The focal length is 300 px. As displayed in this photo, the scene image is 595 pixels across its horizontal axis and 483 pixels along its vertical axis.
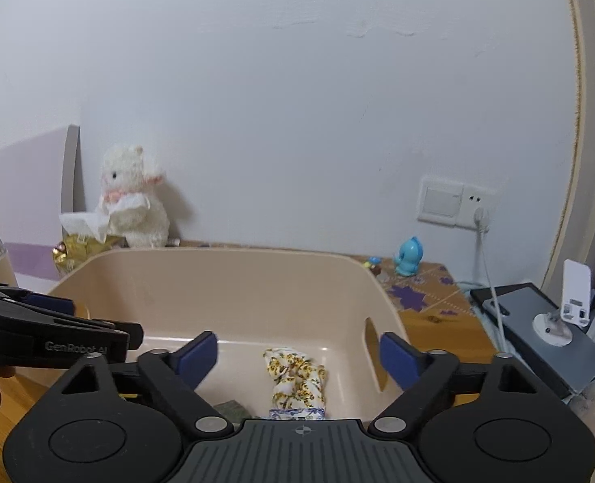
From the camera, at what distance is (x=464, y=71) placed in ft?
1.523

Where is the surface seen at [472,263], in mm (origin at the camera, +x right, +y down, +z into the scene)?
(396, 43, 607)

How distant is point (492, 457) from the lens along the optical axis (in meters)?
0.037

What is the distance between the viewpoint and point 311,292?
32.6 centimetres

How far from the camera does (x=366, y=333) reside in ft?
0.894

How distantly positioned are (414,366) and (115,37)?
81.1 centimetres

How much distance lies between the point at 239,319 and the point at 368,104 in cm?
44.0

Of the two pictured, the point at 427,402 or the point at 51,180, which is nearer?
the point at 427,402

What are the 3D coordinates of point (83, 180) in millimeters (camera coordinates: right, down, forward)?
(-551, -170, 633)

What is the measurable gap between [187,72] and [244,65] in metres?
0.122

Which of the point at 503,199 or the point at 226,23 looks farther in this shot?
the point at 503,199

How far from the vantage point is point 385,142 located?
543 mm

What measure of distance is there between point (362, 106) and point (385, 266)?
31.3 cm

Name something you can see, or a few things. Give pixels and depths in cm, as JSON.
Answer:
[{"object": "blue-and-white packet", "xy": [297, 414], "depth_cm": 23.6}]

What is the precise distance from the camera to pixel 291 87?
1.717 ft

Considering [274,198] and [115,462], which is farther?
[274,198]

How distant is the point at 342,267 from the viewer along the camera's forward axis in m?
0.308

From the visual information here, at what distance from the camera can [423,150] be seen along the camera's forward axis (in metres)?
0.538
